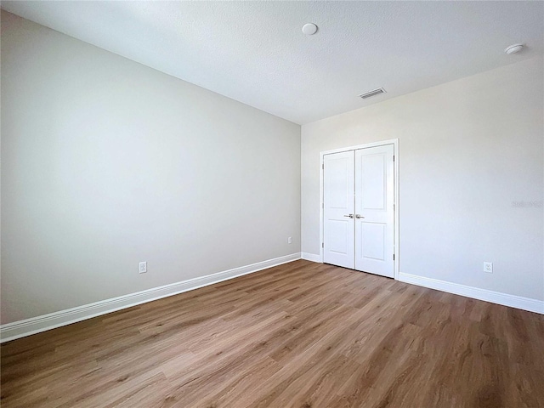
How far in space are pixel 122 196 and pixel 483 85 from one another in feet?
14.9

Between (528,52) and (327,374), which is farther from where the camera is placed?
(528,52)

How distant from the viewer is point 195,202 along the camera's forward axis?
308 cm

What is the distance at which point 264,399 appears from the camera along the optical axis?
133cm

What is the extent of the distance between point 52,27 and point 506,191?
5.10m

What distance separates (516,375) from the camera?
1525 mm

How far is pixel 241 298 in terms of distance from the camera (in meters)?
2.74

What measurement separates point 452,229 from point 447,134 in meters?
1.29

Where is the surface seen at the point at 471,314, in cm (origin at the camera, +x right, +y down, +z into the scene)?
(216, 119, 237)

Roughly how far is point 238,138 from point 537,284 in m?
4.16

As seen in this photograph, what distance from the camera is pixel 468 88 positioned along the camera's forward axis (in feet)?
9.21

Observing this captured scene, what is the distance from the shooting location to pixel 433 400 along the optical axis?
4.34 ft

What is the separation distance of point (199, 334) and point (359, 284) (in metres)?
2.29

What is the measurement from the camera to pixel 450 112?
9.70 feet

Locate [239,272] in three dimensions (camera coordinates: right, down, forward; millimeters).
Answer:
(-534, 1116, 3572)

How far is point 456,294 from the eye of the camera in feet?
9.42

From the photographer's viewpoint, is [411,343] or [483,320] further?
[483,320]

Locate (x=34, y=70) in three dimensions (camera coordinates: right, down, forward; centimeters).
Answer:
(-218, -123, 201)

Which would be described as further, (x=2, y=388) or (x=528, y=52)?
(x=528, y=52)

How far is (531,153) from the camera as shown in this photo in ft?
8.02

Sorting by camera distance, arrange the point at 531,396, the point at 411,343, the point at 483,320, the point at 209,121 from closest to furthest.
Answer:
the point at 531,396, the point at 411,343, the point at 483,320, the point at 209,121

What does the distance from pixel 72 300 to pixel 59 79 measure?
7.14 feet

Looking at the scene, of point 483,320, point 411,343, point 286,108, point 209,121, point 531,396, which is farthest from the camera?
point 286,108
